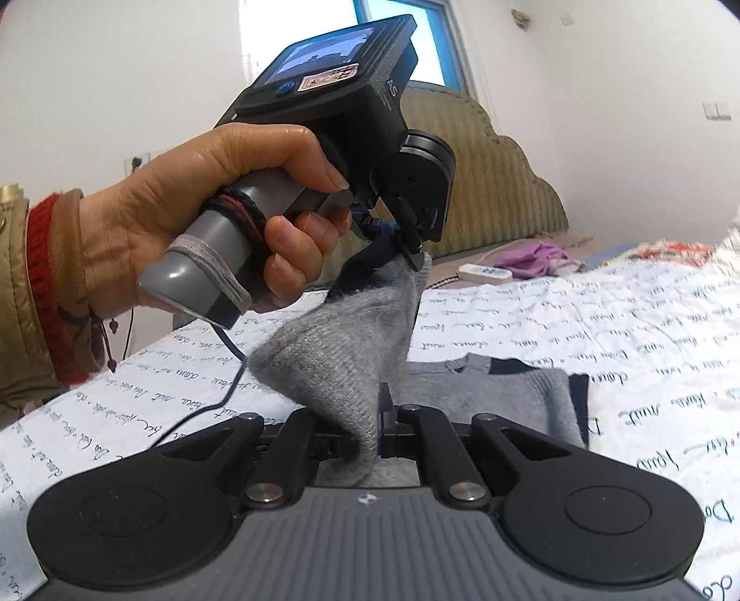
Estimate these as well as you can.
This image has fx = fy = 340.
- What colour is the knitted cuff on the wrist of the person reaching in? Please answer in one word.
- Red
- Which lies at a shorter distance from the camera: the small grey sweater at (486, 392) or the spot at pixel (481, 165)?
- The small grey sweater at (486, 392)
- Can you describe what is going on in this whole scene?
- A hand is holding a black and grey gripper device that is lifting part of a soft grey garment off a bed. The bed has a white sheet with dark, handwriting-like markings and a padded headboard, with a window above it. Black gripper jaws show at the bottom of the view.
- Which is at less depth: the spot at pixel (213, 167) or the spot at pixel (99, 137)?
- The spot at pixel (213, 167)
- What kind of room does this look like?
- It looks like a bedroom with plain, pale walls.
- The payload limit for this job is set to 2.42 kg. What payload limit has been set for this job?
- 2.42 kg
